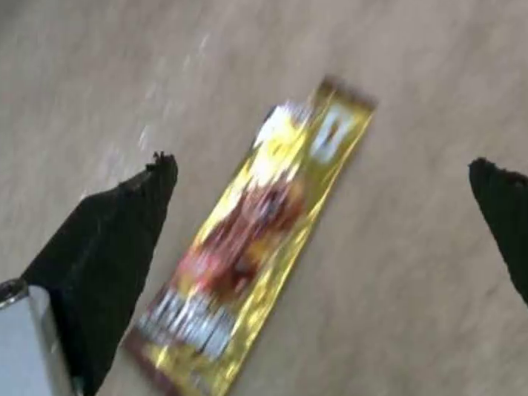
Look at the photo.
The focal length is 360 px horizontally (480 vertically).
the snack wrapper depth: 252 mm
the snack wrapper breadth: 71 mm
